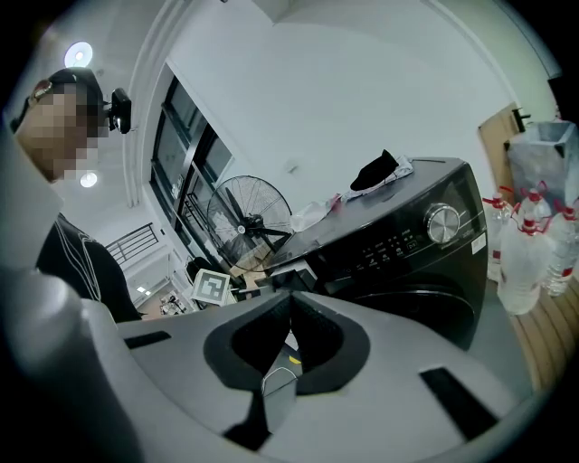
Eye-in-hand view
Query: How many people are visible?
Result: One person is visible, on the left side.
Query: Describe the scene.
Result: A wide-angle, tilted view shows a room with white walls, a dark front-loading washing machine and a large black fan near tall windows. A person wearing a cap and head-mounted gear is on the left, and clear plastic bottles with red handles stand on the right. The gripper's black fingers are in the foreground.
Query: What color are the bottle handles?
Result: The bottle handles are red.
Query: Estimate the distance between the camera and the surface at <174, 257>. Report lengths in feet. Roughly is fine. Reply in plain English.
Result: About 12 ft.
